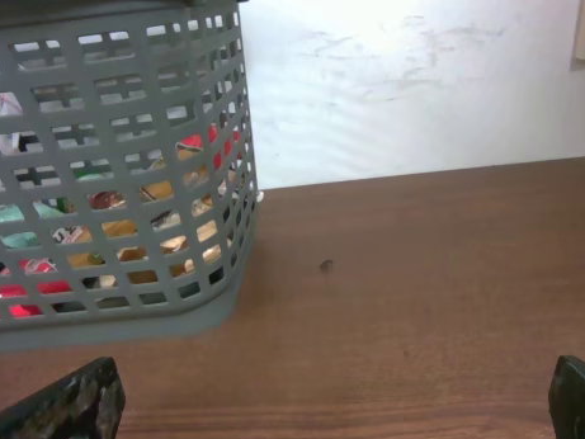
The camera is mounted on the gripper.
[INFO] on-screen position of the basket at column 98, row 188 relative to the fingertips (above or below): Above
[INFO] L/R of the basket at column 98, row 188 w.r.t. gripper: Left
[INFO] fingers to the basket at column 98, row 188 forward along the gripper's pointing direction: 18.9 centimetres
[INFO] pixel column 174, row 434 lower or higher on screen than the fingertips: Lower
